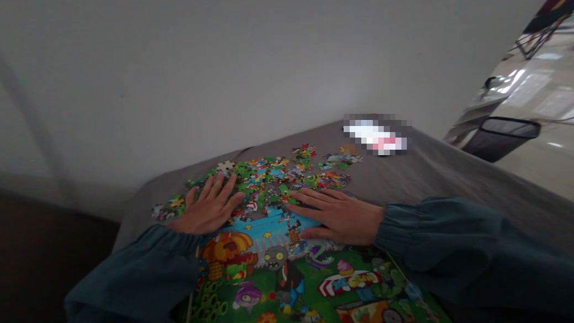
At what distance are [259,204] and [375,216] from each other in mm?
203

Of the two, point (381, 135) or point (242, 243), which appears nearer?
point (242, 243)

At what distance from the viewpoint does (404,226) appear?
18.8cm

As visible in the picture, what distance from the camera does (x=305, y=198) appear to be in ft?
1.017

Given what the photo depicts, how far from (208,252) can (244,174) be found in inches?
7.83

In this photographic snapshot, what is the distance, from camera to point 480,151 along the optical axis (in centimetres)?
106.4

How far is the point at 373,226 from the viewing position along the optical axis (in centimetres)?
20.9

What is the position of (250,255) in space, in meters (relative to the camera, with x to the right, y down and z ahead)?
(-0.055, 0.189, 0.265)

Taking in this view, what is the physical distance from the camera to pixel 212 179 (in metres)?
0.391

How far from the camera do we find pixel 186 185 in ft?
1.336

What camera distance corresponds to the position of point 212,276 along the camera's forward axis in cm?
25.2

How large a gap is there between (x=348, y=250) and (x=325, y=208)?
0.081m

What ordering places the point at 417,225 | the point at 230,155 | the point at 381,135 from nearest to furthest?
the point at 417,225
the point at 381,135
the point at 230,155

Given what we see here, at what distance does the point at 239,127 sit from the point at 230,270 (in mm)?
414

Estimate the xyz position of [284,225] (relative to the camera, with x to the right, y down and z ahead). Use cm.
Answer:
(-0.5, 14.3, 29.7)

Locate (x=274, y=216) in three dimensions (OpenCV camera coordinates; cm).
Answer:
(-2.3, 13.1, 31.2)

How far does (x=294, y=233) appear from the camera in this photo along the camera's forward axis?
28.3cm

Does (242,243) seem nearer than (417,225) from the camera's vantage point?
No

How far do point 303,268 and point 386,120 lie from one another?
48.7 cm

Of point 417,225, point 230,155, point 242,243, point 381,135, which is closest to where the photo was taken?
point 417,225

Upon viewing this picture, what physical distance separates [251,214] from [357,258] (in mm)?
189

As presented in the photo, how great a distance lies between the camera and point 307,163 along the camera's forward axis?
40.1 centimetres
